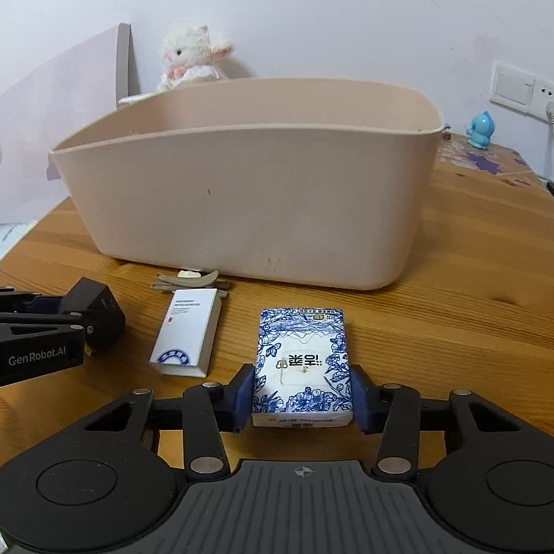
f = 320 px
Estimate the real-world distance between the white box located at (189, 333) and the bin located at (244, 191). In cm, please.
8.8 cm
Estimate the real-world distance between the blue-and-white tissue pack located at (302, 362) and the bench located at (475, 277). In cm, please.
17.6 cm
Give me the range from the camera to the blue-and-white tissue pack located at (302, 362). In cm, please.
13.7 cm
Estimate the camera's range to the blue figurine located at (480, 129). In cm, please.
44.3 cm
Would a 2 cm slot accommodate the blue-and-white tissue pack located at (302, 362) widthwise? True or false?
False
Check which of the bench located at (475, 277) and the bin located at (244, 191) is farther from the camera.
The bench
